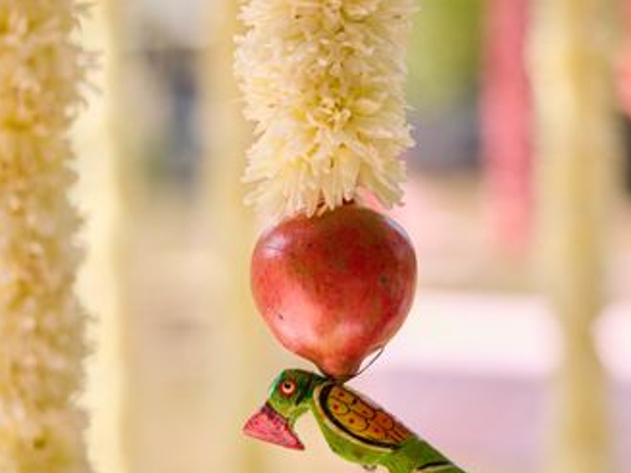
### How wide is the parrot wing near (360, 418), for grasping purposes, in m?
0.020

### Work out how far the parrot wing near (360, 418) is from the camera's viewpoint. [m]
0.967

### The parrot wing near (360, 418), length end to end, in m?
0.044

### Between the green parrot ornament near (362, 435) and the parrot wing near (360, 418), how far is it, in m?
0.008

